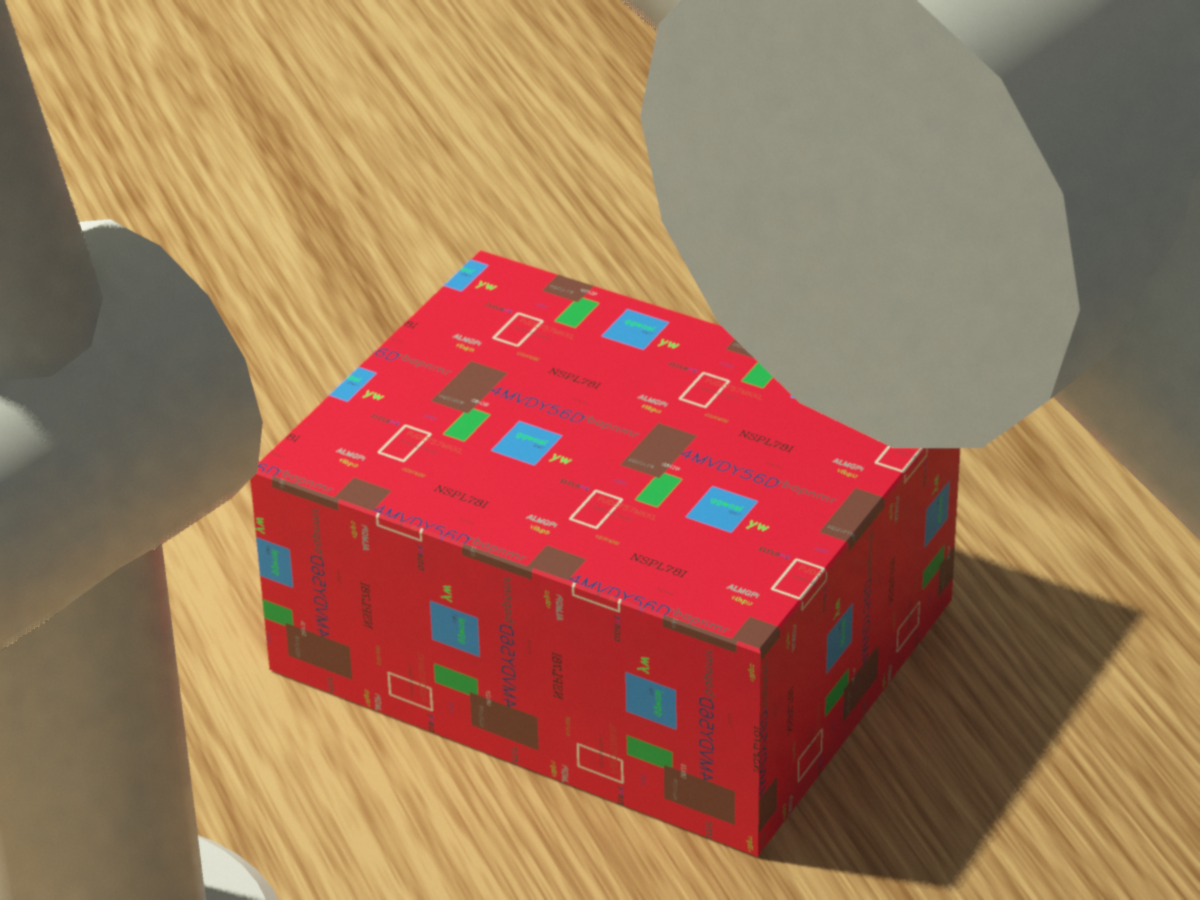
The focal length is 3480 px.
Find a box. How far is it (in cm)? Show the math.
Position in the image: (601, 550)
Edges: (299, 423), (908, 656)
Size in the image = √((908 - 299)² + (656 - 423)²) = 652 px
Physical size ≈ 18.8 cm
Depth = focal length · physical size / size in the image = 3480 · 18.8 / 652 = 100.3 cm
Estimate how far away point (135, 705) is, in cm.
80.3
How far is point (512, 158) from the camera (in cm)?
122.6
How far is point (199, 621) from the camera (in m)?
1.03
